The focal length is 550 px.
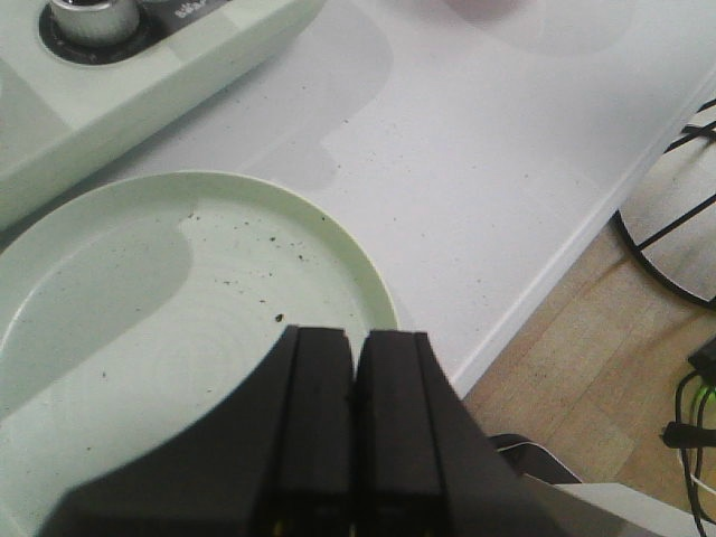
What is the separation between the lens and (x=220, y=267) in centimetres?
26.4

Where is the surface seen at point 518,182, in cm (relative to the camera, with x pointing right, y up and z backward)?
(9.0, 3.4, -31.2)

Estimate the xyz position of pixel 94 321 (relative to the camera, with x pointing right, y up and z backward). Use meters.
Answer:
(-0.118, -0.035, -0.247)

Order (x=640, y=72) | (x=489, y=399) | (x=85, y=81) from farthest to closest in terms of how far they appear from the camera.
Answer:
(x=489, y=399)
(x=640, y=72)
(x=85, y=81)

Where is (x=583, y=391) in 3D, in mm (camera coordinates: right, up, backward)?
(439, -288, -1081)

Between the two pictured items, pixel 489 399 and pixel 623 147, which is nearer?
pixel 623 147

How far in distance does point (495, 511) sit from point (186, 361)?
0.20 meters

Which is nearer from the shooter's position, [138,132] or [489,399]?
[138,132]

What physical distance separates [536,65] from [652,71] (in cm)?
8.0

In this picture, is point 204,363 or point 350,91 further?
point 350,91

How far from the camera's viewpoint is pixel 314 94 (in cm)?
32.1

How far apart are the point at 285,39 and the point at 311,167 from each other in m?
0.07

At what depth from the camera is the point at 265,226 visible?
0.28 metres

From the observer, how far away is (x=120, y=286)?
0.26m

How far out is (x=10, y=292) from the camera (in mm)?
240

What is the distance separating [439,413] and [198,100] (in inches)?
9.08

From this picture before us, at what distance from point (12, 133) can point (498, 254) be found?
22.9cm

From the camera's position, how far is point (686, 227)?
4.181 ft

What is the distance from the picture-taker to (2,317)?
0.24 m

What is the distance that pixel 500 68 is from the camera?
0.35m

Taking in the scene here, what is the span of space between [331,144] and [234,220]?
7.2 cm

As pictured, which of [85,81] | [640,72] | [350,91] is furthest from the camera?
[640,72]

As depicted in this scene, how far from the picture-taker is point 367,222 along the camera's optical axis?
0.29 m
